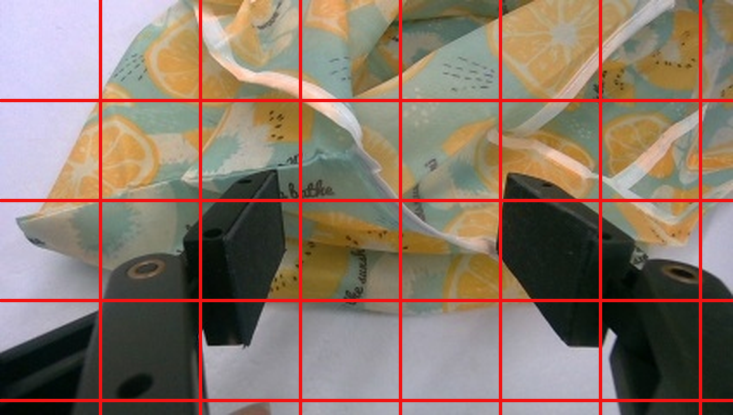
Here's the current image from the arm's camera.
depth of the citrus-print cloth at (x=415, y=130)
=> About 131 millimetres.
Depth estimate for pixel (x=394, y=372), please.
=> About 138 millimetres.
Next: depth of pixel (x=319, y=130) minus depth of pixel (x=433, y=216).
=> About -24 millimetres.
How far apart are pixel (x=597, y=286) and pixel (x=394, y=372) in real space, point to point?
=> About 85 millimetres.
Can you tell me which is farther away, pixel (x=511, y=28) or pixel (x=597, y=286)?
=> Pixel (x=511, y=28).
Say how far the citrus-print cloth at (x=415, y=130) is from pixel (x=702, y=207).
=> About 139 millimetres.
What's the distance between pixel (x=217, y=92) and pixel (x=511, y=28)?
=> About 119 millimetres.
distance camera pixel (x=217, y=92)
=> About 156 millimetres.
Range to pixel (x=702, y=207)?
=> About 165 millimetres.
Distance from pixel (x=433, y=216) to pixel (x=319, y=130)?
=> About 53 millimetres.
